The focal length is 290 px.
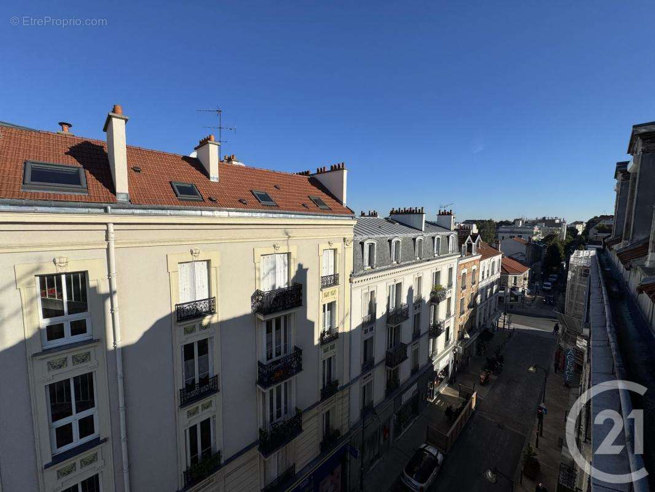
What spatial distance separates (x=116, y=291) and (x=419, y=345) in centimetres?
2192

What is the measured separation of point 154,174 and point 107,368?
292 inches

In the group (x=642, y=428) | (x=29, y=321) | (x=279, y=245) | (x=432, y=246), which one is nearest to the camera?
(x=642, y=428)

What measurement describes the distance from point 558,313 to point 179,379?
3722 cm

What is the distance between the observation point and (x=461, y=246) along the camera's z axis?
1194 inches

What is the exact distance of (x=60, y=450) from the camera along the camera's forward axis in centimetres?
873

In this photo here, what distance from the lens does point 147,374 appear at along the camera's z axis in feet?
33.1

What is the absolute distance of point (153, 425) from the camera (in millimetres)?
10359

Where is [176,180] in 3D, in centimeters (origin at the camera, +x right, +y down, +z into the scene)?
(-644, -279, 1238)

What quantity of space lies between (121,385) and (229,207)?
7195 mm

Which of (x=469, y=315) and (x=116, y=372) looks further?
(x=469, y=315)

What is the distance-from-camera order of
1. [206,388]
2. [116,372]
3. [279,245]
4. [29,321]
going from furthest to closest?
[279,245], [206,388], [116,372], [29,321]

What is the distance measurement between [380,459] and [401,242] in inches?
614

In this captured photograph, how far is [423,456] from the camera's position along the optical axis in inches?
752

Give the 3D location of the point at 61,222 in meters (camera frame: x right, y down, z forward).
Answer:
(-7.64, -0.68, 8.34)

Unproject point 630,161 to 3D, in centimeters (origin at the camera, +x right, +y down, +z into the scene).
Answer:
(1285, -359, 1231)

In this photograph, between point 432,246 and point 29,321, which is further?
point 432,246

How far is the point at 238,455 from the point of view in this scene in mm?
12609

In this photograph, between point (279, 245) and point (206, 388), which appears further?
point (279, 245)

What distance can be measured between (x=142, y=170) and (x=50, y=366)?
24.5 feet

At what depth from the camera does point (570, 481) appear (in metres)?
16.3

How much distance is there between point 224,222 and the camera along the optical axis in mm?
11664

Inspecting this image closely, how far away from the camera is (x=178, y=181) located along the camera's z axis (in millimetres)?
12336
